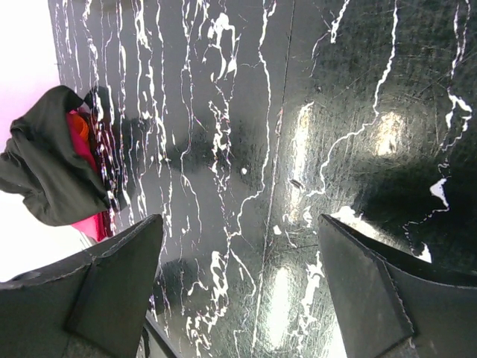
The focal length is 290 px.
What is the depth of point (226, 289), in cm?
26.6
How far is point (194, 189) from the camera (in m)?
0.274
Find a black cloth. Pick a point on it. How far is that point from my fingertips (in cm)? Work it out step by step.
Where the fingertips would meet: pixel (237, 220), depth ≈ 14.9 cm
Black cloth: pixel (42, 168), depth ≈ 46.2 cm
Forward = object depth − fingertip depth = 46.2 − 14.9 = 31.3 cm
Right of the fingertips ≈ -31.7 cm
Down from the fingertips ≈ -4.2 cm
Total distance = √(forward² + right² + down²) = √(31.3² + (-31.7)² + (-4.2)²) = 44.7 cm
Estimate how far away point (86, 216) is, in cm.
50.3
